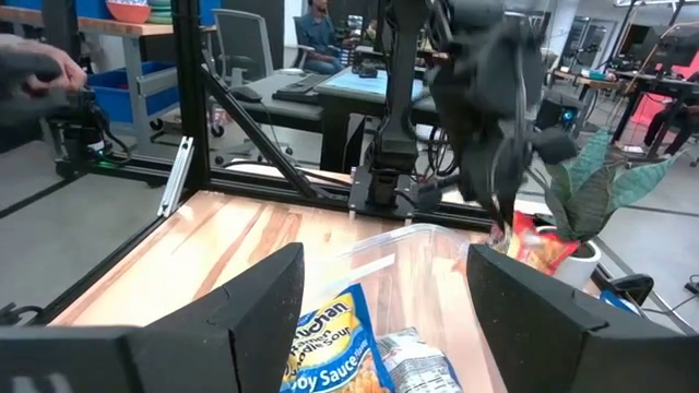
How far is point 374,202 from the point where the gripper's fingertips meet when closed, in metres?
0.579

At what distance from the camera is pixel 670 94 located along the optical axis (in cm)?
421.3

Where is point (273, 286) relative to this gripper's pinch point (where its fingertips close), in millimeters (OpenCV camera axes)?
(-28, 1, -32)

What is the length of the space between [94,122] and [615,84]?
5.482 metres

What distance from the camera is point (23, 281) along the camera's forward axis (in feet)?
5.471

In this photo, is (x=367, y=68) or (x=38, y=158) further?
(x=38, y=158)

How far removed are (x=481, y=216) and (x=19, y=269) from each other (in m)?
2.191

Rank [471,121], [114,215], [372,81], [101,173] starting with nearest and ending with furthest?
[471,121] → [101,173] → [372,81] → [114,215]

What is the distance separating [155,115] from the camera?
266.4 centimetres

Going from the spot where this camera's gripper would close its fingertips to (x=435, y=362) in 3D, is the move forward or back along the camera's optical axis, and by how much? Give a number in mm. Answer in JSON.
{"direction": "forward", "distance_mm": 207}

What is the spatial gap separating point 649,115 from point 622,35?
106.9cm

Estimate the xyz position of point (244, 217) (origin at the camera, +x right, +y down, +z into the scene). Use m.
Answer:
(-0.199, 0.036, 0.643)

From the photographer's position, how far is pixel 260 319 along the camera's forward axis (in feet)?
0.231

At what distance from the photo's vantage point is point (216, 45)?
2986mm

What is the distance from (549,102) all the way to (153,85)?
14.247 ft

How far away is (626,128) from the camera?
4623 millimetres

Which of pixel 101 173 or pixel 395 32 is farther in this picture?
pixel 101 173

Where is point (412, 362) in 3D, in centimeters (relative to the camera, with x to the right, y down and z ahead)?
(5.0, 14.2, 30.4)

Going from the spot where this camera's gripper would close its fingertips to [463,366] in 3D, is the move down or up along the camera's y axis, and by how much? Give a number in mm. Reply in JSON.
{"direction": "down", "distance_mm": 175}

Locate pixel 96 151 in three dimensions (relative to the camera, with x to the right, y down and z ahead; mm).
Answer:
(-547, -100, 745)

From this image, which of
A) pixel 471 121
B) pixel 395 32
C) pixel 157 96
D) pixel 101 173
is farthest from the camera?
pixel 157 96

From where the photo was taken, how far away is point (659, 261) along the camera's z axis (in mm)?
2380

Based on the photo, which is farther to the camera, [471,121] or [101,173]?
[101,173]

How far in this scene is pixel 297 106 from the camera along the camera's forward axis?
1243 mm

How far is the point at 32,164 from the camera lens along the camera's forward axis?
8.910 feet

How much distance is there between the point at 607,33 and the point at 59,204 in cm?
600.2

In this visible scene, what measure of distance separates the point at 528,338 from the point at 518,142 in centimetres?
27.1
